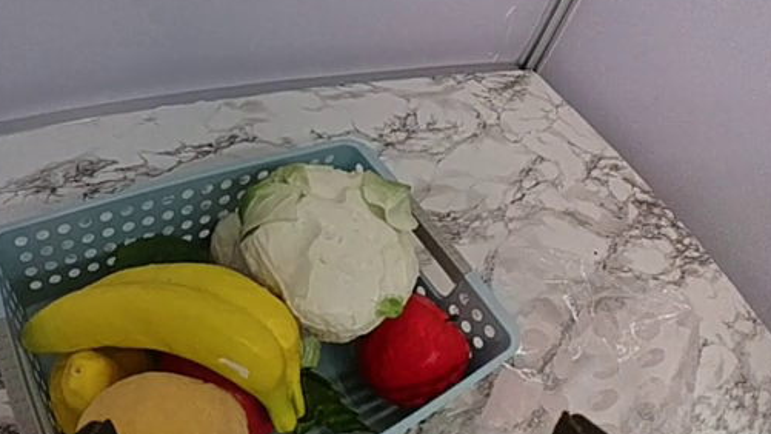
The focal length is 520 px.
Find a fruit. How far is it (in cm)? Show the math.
Position in the image: (419, 354)
Edges: (376, 389), (453, 323)
Size in pixels = √((453 - 376)² + (389 - 323)²) = 101 px
True size ≈ 6.5 cm
Depth = focal length · true size / size in pixels = 520 · 6.5 / 101 = 33.5 cm
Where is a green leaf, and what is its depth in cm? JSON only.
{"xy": [162, 250], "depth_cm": 32.9}
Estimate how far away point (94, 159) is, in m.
0.443
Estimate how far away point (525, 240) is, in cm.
51.6
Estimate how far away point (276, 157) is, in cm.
38.2
